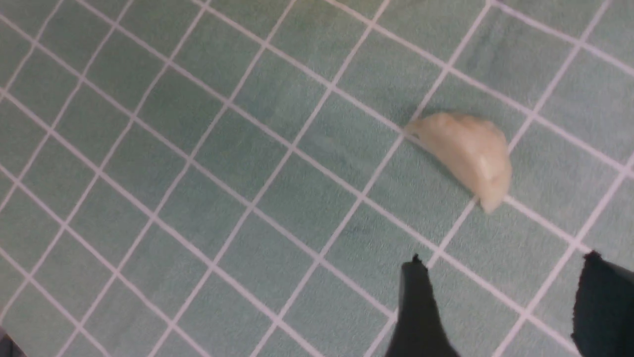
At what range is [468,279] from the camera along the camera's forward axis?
8.76 inches

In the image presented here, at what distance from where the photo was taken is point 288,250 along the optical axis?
245mm

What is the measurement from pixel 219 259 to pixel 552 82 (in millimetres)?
198

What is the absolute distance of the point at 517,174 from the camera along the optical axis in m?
0.223

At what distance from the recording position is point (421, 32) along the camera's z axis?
242 millimetres

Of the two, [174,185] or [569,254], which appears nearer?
[569,254]

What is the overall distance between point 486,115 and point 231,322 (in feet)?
0.574

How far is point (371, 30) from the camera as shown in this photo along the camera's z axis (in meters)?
0.248

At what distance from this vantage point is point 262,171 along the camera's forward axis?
25.3 centimetres

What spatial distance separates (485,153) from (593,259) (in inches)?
2.86

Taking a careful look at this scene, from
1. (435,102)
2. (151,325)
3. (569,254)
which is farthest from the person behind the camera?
(151,325)

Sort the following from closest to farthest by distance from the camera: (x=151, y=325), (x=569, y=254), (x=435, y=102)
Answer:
(x=569, y=254) < (x=435, y=102) < (x=151, y=325)

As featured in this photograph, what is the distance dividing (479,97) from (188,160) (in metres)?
0.166

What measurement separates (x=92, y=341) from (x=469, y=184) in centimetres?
23.2

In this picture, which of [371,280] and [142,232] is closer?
[371,280]

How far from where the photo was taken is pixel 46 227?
0.284 metres

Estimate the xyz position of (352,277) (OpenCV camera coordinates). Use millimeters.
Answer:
(14, 47, 236)

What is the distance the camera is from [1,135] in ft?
0.984

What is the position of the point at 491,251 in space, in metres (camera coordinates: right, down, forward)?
(0.081, 0.032, 0.221)

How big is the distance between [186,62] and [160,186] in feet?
0.252

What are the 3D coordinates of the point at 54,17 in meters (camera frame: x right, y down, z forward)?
(-0.182, -0.113, 0.301)

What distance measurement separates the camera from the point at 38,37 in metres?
0.302

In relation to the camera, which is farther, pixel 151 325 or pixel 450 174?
pixel 151 325
